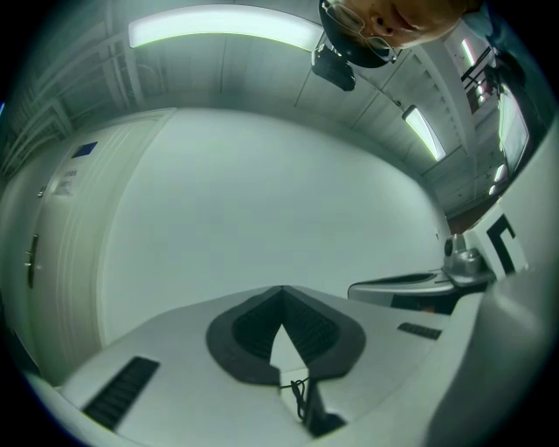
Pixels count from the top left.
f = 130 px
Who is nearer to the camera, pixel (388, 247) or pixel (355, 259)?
pixel (355, 259)
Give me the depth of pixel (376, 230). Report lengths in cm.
about 69.0 cm
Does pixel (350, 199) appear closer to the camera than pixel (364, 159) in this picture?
yes
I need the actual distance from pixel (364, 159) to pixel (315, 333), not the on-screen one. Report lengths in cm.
about 141.0 cm
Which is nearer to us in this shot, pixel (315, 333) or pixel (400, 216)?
pixel (315, 333)
